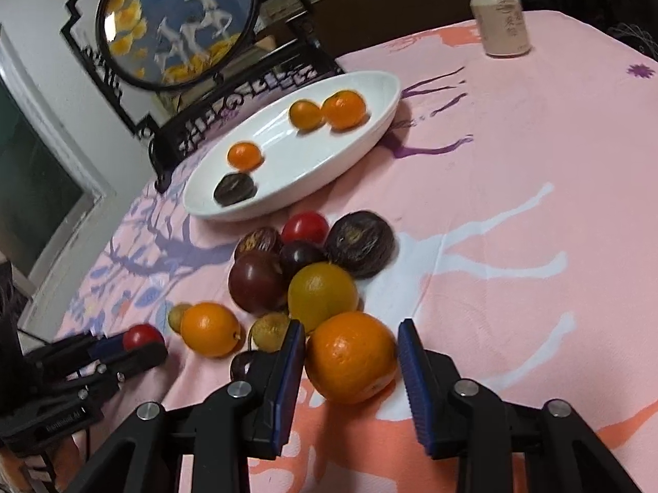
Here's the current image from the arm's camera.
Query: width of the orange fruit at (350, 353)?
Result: ~38 millimetres
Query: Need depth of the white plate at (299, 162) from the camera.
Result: ~304 millimetres
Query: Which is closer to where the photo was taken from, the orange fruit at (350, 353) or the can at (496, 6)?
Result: The orange fruit
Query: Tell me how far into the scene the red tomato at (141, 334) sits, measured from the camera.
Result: ~183 millimetres
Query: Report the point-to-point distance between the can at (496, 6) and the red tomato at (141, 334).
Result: ~476 millimetres
